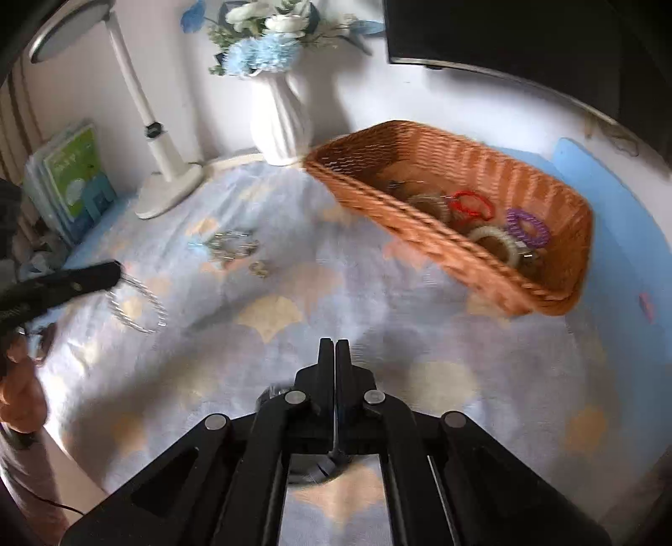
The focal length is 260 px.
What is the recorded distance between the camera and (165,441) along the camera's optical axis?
0.146 m

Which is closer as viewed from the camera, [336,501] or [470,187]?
[336,501]

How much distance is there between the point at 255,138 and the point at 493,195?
1.175 feet

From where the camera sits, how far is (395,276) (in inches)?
8.77

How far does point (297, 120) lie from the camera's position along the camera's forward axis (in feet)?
1.090

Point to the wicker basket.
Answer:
(558, 234)

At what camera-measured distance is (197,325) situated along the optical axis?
0.711 ft

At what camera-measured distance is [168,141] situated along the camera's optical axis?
14.46 inches

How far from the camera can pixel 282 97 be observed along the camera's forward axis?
30.3cm

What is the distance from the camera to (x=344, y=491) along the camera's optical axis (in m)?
0.121

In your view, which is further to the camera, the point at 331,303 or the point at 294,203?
the point at 294,203

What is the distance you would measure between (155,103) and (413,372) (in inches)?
25.70

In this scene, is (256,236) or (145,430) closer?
(145,430)

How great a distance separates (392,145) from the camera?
32.0 centimetres

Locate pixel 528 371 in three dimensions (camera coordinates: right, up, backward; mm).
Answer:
(149, -70, -148)

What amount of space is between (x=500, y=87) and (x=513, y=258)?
38.1 cm

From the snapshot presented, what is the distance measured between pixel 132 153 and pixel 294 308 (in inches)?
25.00

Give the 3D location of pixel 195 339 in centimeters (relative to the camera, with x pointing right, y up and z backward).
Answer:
(-12.8, -5.5, -20.8)
